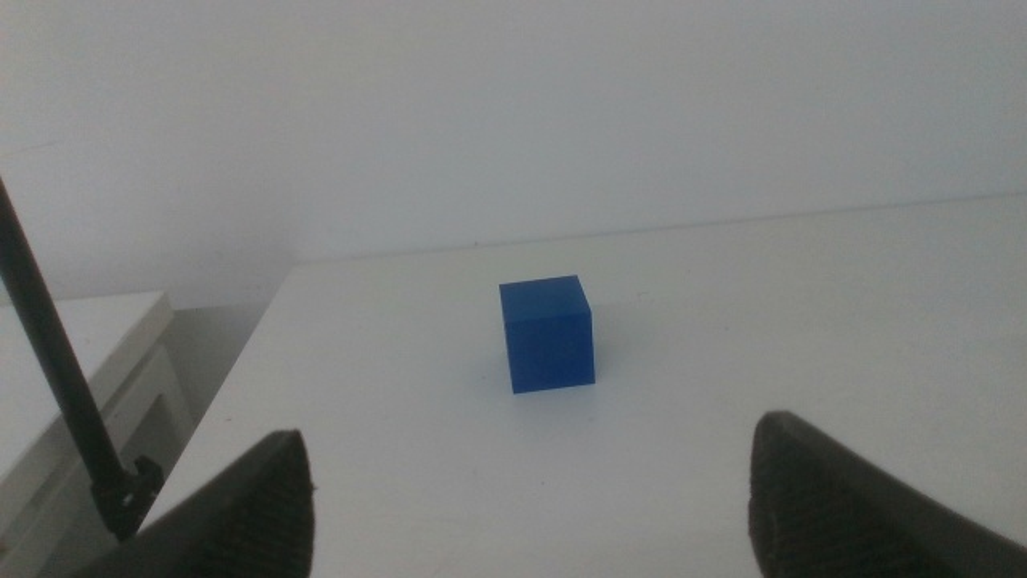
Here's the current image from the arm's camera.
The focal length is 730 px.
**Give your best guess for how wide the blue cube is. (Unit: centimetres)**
I'd say 5 cm.

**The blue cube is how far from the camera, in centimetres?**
42 cm, roughly.

